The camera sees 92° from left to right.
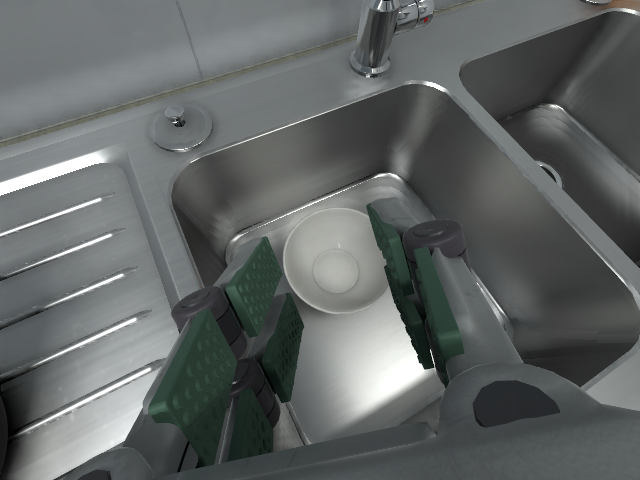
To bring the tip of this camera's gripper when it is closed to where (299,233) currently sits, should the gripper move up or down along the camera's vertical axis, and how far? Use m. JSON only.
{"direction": "up", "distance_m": 0.029}

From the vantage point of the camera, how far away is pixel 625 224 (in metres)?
0.529

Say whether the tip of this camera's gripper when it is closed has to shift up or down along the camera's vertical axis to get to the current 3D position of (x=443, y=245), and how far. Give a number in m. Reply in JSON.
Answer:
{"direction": "up", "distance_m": 0.018}

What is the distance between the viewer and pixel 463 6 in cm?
47.8

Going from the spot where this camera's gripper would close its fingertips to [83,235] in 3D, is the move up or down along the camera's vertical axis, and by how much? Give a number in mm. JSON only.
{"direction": "up", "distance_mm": 24}

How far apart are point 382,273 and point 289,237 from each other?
0.138 meters

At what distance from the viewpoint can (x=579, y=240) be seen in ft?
1.059

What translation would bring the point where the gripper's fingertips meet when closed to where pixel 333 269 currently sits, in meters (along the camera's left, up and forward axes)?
(-0.015, -0.024, 0.335)

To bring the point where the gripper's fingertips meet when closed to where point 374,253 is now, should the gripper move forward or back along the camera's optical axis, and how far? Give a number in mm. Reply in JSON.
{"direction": "forward", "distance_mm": 323}

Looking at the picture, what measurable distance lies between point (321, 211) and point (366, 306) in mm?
143

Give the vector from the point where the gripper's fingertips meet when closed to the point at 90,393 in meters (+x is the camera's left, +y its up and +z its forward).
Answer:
(0.184, -0.100, 0.115)

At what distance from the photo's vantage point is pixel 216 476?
4.2cm

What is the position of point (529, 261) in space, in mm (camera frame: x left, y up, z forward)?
(-260, -27, 385)

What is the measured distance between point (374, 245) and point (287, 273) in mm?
137

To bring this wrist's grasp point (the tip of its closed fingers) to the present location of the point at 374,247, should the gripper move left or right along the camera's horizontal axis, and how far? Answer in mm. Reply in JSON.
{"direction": "right", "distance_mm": 74}

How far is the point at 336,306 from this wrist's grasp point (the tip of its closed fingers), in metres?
0.298

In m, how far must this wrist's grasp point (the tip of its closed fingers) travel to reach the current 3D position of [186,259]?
0.204

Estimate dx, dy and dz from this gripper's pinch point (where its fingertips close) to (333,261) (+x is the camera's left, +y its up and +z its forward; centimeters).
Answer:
(-1.5, -1.3, 34.1)

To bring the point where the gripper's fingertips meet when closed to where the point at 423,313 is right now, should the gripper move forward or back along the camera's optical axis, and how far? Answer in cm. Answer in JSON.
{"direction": "back", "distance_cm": 2.1}

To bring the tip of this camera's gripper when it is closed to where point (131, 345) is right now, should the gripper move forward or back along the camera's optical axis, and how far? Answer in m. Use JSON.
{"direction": "forward", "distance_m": 0.132}
